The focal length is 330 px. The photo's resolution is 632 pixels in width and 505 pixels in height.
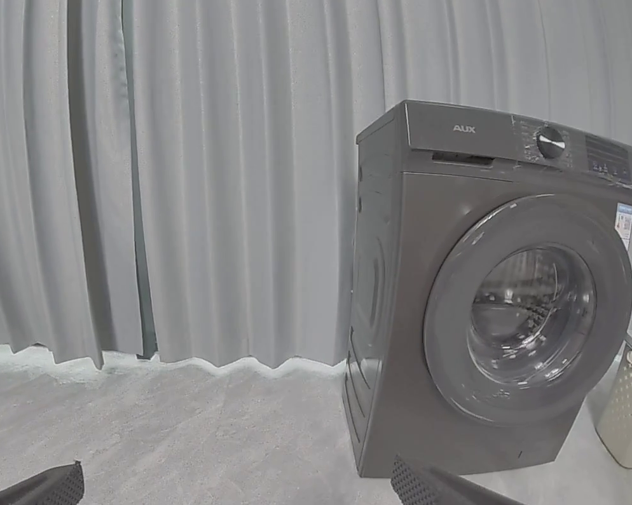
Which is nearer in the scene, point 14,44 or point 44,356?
point 14,44

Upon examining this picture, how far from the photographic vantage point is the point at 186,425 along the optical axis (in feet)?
2.831

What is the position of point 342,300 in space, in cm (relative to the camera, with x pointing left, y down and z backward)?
(-9.7, 17.0, -120.7)

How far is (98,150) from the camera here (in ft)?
3.167

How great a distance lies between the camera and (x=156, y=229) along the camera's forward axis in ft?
3.496

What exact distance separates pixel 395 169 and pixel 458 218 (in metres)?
0.143

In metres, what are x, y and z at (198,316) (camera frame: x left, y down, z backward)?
(0.441, 0.240, -1.175)

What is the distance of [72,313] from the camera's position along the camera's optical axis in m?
0.963

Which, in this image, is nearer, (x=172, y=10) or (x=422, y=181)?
(x=422, y=181)

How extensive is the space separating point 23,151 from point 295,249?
100.7 cm

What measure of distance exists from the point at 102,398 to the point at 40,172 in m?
0.828

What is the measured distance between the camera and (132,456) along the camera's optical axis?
69.4cm

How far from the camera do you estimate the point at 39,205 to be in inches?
33.60

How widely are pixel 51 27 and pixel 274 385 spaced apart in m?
1.483

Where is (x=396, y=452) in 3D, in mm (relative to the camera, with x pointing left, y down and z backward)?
(-211, 458, -702)

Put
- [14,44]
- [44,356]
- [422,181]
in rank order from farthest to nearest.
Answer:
[44,356] → [14,44] → [422,181]

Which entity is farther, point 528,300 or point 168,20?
point 168,20

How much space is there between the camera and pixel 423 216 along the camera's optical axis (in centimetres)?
60.5

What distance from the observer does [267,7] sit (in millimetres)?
967

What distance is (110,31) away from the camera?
0.883 metres

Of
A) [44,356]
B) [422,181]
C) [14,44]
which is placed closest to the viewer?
[422,181]

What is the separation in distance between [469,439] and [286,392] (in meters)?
0.620

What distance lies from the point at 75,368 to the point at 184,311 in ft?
1.832
